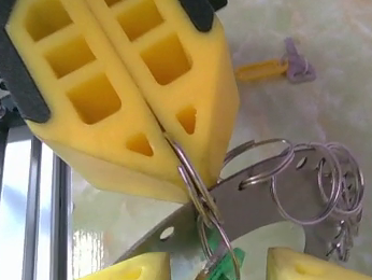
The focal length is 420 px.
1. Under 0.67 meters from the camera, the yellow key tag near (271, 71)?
yes
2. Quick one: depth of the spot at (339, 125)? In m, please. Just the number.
0.315
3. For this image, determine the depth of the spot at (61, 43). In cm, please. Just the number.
9.9
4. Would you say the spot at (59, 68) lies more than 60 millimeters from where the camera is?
yes
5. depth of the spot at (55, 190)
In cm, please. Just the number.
31.9
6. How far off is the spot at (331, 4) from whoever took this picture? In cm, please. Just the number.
38.9
